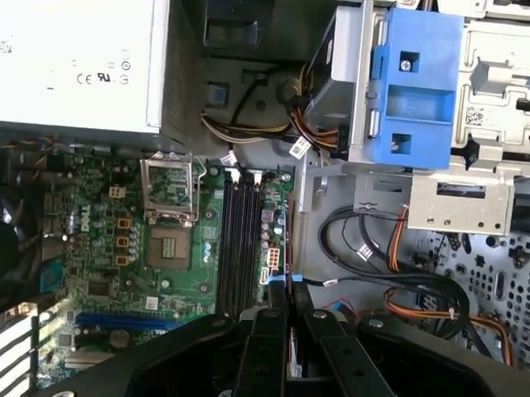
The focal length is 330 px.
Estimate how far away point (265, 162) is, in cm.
33.5
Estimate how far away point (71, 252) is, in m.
0.324
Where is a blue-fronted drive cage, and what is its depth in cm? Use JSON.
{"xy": [414, 83], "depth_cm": 17.3}
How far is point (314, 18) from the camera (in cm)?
20.7
